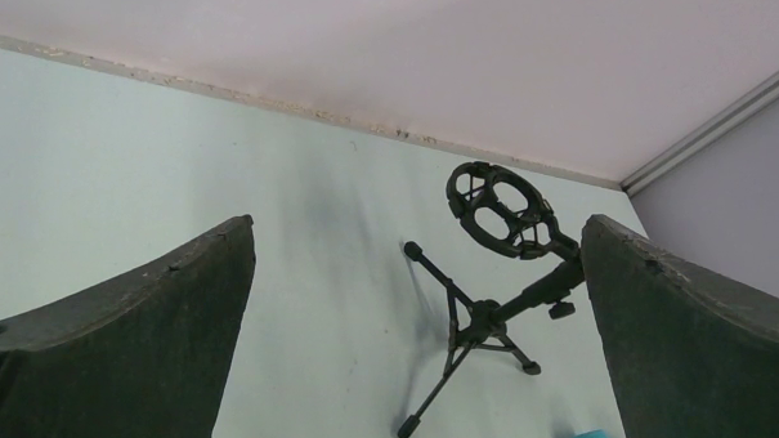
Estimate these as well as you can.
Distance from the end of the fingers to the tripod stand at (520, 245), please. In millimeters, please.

Roughly 284mm.

